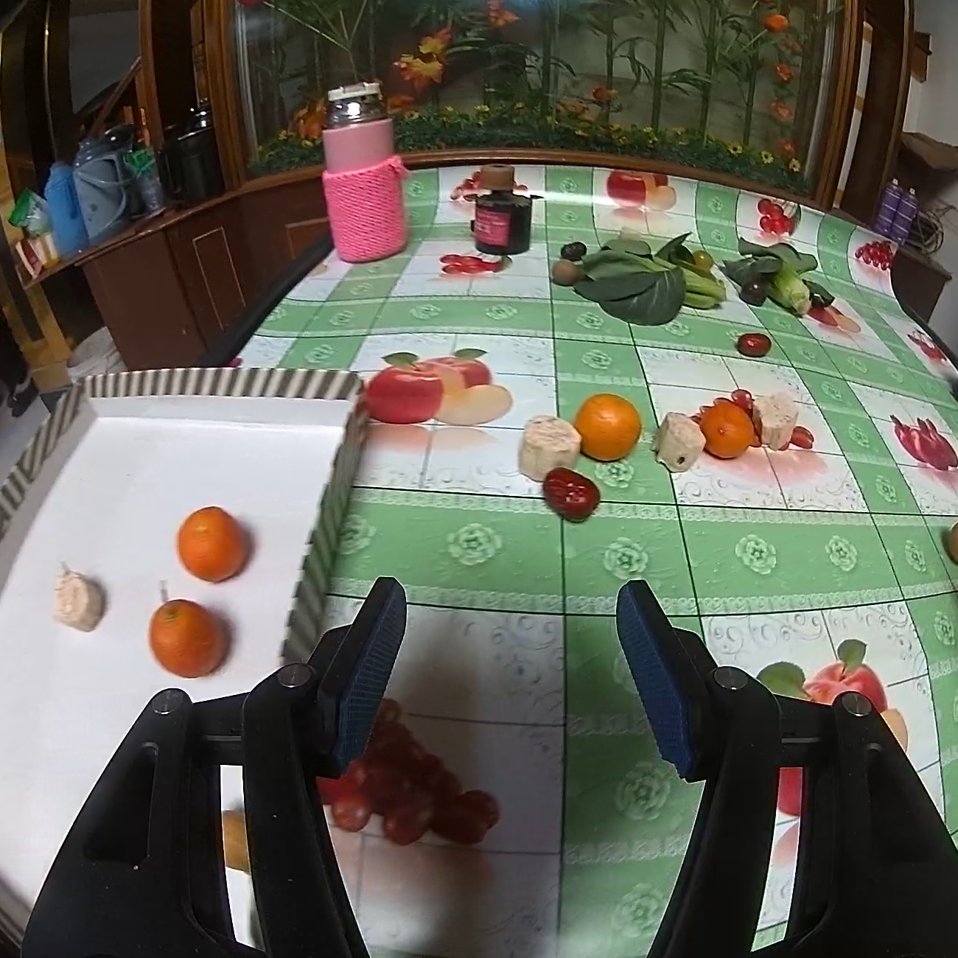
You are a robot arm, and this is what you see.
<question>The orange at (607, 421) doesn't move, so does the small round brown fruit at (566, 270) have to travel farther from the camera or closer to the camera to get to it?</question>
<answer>closer</answer>
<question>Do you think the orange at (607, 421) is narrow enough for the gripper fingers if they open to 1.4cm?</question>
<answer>no</answer>
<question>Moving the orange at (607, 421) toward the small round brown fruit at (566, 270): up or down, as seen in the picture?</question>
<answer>up</answer>
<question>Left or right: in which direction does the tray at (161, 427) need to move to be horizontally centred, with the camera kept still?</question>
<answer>right</answer>
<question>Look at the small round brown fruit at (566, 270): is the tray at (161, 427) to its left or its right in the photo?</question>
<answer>left</answer>
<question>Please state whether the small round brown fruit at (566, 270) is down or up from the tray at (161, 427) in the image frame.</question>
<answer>up</answer>
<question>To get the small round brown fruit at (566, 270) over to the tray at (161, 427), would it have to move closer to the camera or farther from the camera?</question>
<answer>closer</answer>
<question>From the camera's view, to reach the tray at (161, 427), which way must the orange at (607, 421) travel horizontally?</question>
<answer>left</answer>
